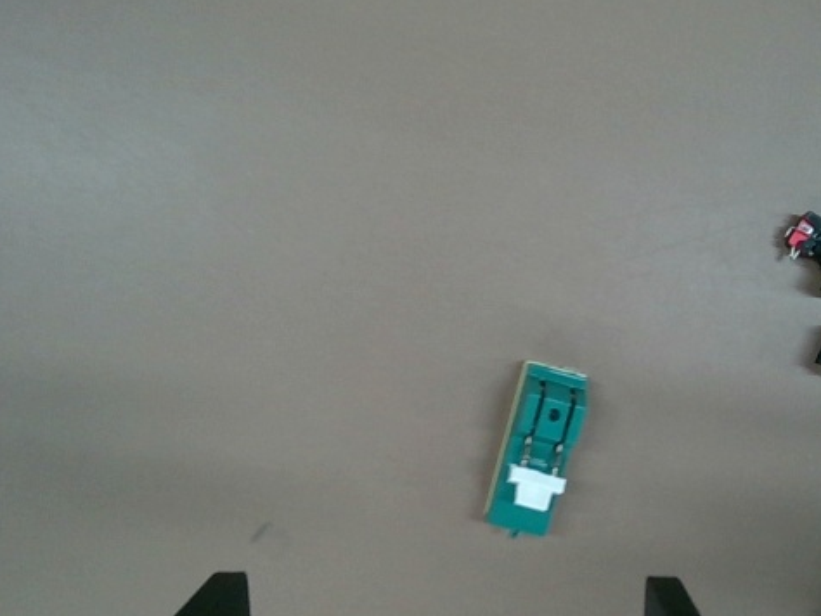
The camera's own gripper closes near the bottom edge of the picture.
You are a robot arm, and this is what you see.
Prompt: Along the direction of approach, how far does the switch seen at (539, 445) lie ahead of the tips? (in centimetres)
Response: 30.4

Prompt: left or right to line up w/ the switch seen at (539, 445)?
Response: right

